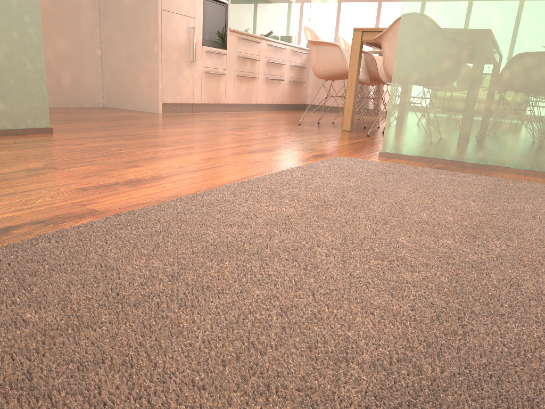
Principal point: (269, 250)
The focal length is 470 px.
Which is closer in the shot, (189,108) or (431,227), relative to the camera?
(431,227)

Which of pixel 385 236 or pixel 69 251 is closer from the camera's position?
pixel 69 251

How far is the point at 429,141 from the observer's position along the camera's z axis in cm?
239

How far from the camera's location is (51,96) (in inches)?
167

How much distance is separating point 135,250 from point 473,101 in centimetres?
199

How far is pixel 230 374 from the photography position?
0.51 meters

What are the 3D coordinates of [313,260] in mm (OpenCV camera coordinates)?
(81, 18, 863)

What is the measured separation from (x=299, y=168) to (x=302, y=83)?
577cm

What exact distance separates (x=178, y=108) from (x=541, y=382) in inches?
184

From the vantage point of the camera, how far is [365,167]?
1.99 m

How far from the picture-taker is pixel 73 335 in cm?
56

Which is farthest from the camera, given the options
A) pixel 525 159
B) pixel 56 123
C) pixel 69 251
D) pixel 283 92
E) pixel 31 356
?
pixel 283 92

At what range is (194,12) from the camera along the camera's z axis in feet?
15.2

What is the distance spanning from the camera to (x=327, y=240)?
975 millimetres

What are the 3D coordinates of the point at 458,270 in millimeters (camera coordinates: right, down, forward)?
(349, 37, 866)

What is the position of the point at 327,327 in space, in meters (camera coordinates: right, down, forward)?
(0.08, 0.10, 0.62)

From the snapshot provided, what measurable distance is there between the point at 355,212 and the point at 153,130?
7.00 feet

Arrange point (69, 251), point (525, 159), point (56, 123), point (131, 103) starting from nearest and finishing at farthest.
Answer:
point (69, 251) → point (525, 159) → point (56, 123) → point (131, 103)

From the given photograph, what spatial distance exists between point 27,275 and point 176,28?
434 cm

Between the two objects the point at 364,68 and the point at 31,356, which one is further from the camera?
the point at 364,68

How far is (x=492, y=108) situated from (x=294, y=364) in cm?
214

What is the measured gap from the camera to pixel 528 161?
2211mm

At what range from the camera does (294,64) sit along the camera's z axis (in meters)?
6.76
